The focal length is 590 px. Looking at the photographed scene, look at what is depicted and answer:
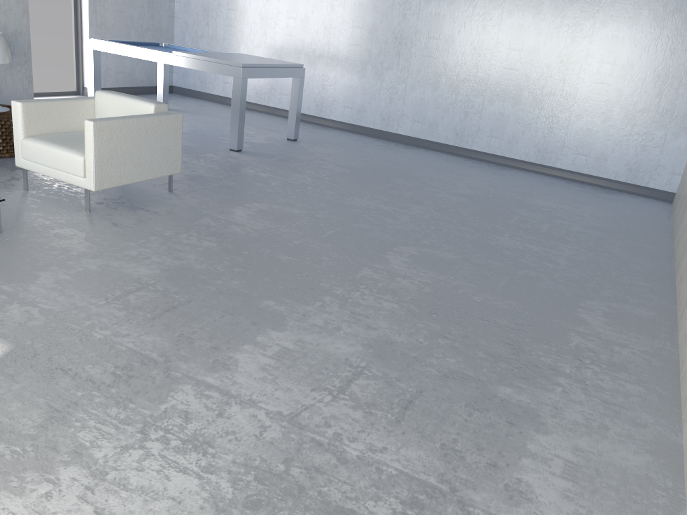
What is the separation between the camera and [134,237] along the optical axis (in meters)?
3.54

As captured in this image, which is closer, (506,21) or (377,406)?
(377,406)

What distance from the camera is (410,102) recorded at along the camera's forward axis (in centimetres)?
749

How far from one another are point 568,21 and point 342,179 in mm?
3189

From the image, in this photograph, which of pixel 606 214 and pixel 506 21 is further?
pixel 506 21

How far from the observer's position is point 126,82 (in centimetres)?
833

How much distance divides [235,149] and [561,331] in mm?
3913

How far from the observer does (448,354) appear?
272 centimetres

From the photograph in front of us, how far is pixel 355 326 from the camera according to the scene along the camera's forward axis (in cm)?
286

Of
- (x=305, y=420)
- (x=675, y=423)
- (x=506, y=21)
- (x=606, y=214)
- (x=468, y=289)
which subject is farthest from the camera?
(x=506, y=21)

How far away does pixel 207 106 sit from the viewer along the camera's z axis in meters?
8.39

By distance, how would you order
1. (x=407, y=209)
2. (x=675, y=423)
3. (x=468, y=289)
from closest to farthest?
1. (x=675, y=423)
2. (x=468, y=289)
3. (x=407, y=209)

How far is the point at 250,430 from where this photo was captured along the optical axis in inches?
80.5

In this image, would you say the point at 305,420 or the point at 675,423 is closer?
the point at 305,420

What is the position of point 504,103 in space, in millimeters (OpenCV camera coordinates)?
(1881, -1803, 6967)

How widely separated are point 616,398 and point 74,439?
2132mm

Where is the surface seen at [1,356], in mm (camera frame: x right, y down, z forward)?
(-1299, 375, 2257)

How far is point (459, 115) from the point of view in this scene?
23.8ft

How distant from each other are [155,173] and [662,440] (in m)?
3.41

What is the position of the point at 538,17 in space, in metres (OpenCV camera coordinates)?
(2.15, -2.65, 6.56)

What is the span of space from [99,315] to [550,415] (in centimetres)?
196

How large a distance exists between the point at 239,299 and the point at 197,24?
691 centimetres

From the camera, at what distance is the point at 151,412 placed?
2.06 m
